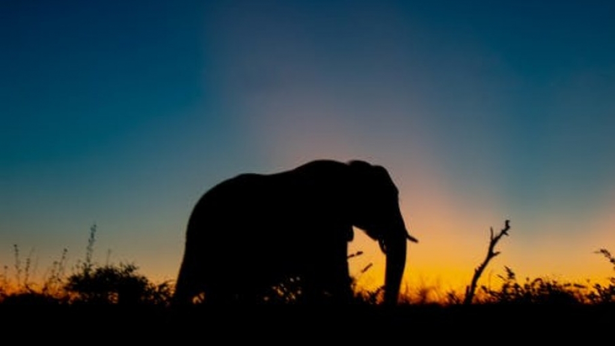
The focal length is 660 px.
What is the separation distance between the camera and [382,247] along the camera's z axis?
42.3 feet

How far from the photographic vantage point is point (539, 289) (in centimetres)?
889

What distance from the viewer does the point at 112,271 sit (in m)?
16.9

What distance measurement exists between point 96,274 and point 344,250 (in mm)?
5270

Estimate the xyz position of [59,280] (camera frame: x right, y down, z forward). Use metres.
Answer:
(-3.93, 1.71, 10.48)

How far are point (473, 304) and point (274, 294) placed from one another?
8.66 ft

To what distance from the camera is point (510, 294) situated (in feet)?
28.7

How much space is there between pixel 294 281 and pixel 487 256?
3.94 m

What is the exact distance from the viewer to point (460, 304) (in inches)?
320

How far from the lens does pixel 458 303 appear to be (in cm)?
813

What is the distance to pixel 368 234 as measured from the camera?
12844mm

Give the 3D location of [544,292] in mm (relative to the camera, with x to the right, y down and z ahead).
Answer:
(3126, 1579, 8719)

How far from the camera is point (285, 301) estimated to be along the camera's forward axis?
27.7 ft

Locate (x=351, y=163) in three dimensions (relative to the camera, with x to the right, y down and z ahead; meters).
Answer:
(0.86, -0.19, 12.90)

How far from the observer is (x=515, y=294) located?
867 cm

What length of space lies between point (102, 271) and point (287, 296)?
8.58 meters
